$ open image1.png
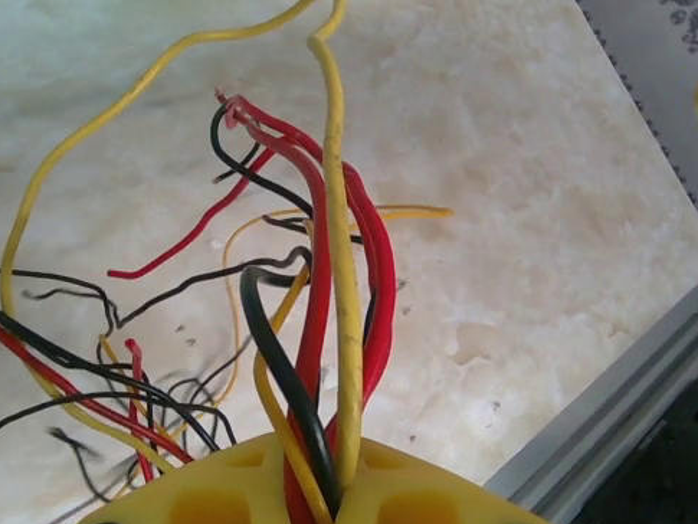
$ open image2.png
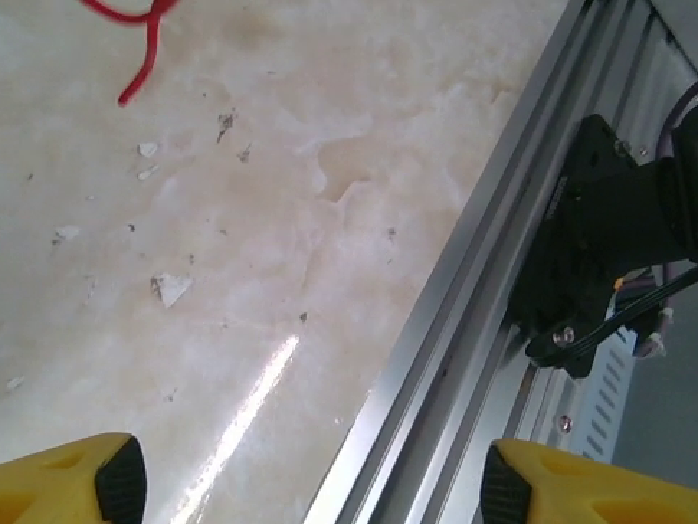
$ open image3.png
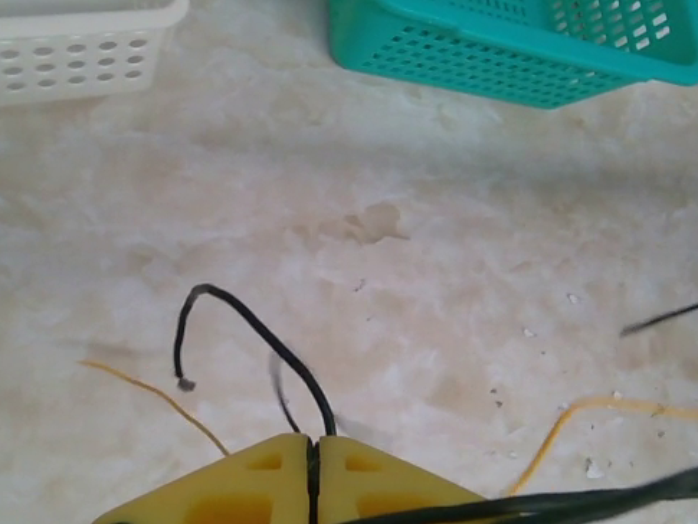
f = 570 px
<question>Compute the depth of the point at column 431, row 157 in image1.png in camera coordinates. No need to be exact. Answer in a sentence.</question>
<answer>The distance between the lens and the point at column 431, row 157 in image1.png is 41 cm.</answer>
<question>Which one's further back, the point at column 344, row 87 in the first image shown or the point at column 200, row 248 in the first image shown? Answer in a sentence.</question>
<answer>Measured from the camera, the farther of the point at column 344, row 87 in the first image shown and the point at column 200, row 248 in the first image shown is the point at column 344, row 87 in the first image shown.</answer>
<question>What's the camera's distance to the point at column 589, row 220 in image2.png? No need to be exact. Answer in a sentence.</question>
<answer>The point at column 589, row 220 in image2.png sits 35 cm from the camera.</answer>
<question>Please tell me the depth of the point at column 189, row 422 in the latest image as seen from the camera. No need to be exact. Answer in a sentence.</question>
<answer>Looking through the camera, the point at column 189, row 422 in the latest image is about 29 cm away.</answer>
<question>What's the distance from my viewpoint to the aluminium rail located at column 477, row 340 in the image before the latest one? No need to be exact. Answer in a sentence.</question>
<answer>The aluminium rail located at column 477, row 340 in the image before the latest one is at a depth of 31 cm.</answer>
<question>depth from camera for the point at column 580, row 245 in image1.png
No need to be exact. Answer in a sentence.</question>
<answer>The point at column 580, row 245 in image1.png lies at roughly 47 cm from the camera.</answer>
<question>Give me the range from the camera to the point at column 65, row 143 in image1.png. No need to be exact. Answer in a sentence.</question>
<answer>The z-distance from the camera to the point at column 65, row 143 in image1.png is 28 cm.</answer>
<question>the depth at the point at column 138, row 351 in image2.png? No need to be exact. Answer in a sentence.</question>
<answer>From the lens, the point at column 138, row 351 in image2.png is about 20 cm away.</answer>
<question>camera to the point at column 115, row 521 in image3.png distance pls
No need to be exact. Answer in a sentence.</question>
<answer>The estimated depth of the point at column 115, row 521 in image3.png from the camera is 6 cm.</answer>
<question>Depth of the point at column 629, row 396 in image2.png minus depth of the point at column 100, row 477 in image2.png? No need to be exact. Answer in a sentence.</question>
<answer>From the viewpoint, the point at column 629, row 396 in image2.png is farther than the point at column 100, row 477 in image2.png by approximately 32 cm.</answer>
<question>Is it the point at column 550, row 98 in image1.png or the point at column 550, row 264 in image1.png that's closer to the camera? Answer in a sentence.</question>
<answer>The point at column 550, row 98 in image1.png and the point at column 550, row 264 in image1.png differ in depth, and the closer of them is the point at column 550, row 264 in image1.png.</answer>
